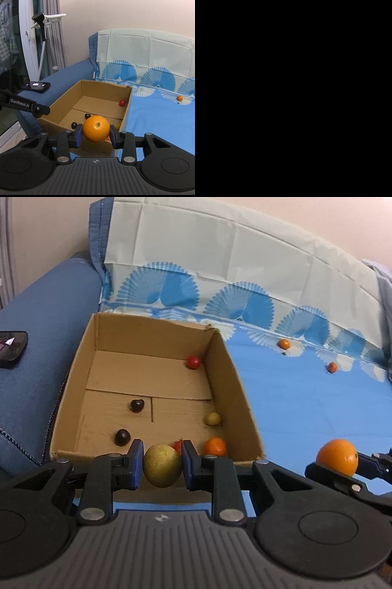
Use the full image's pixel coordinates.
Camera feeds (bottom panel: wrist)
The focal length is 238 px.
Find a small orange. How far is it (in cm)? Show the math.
Position in the image: (214, 446)
Edge pixels: (203, 445), (226, 447)
Size in the image = √((226 − 203)² + (447 − 445)²) = 23 px
Physical size ≈ 3.9 cm
Distance from the camera = focal length × physical size / size in the image = 238 × 3.9 / 23 = 40.4 cm
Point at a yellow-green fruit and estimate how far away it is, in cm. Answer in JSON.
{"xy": [162, 469], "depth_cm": 12.3}
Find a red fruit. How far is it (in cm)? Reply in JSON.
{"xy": [193, 362], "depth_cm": 55.5}
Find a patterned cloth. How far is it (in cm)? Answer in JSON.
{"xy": [234, 271], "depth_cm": 70.4}
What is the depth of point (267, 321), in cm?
80.8
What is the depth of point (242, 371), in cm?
64.2
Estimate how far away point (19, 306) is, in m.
0.41
